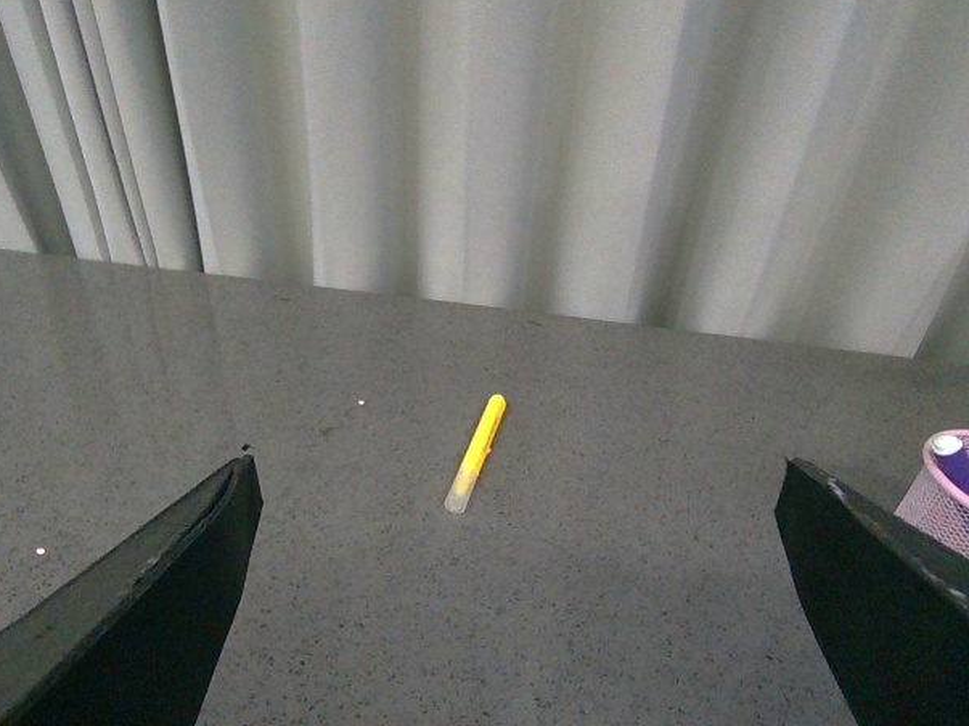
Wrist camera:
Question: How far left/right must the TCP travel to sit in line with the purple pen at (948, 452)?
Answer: 28.6 cm to the right

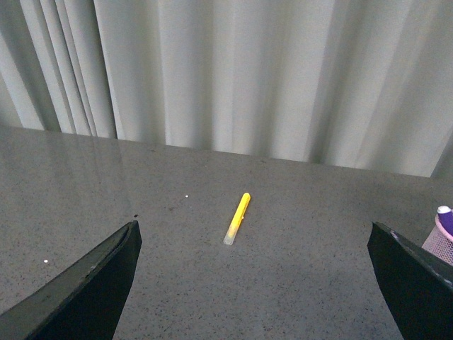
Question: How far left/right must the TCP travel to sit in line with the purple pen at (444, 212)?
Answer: 28.5 cm to the right

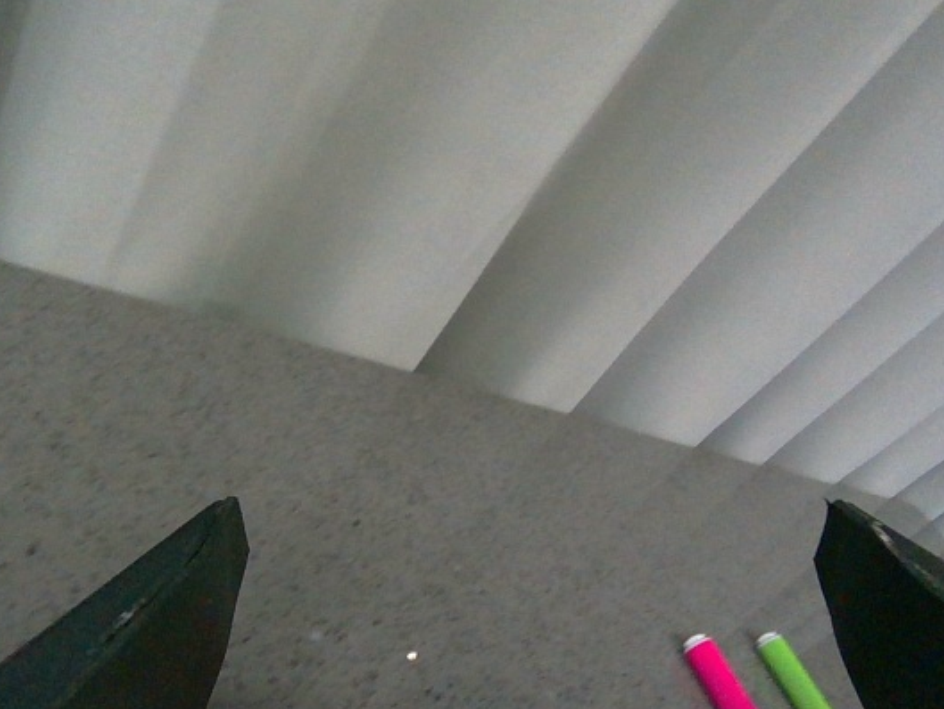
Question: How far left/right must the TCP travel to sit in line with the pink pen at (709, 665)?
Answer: 12.2 cm to the right

